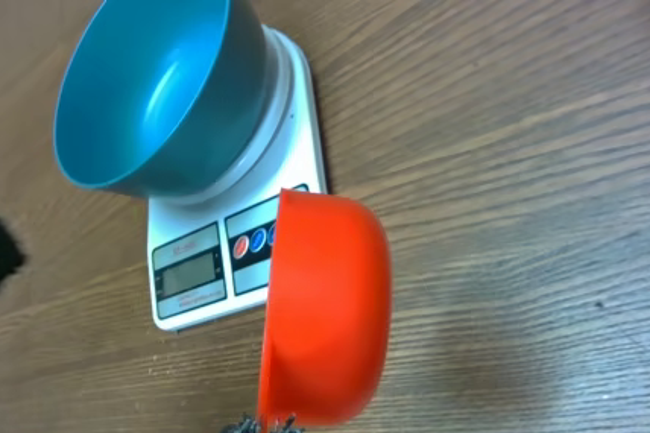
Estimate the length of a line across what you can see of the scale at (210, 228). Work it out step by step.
Real span ~ 20.7 cm
Edges: (163, 329), (309, 69)
Apparent span = sqrt((309 - 163)**2 + (329 - 69)**2) = 298 px
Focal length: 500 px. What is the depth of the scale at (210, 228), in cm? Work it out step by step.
Distance from the camera = focal length * real span / apparent span = 500 * 20.7 / 298 = 34.7 cm
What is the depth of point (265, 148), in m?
0.320
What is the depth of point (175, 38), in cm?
36.7
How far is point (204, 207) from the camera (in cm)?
35.1
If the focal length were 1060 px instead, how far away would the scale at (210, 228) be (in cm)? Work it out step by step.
Distance from the camera = focal length * real span / apparent span = 1060 * 20.7 / 298 = 73.6 cm
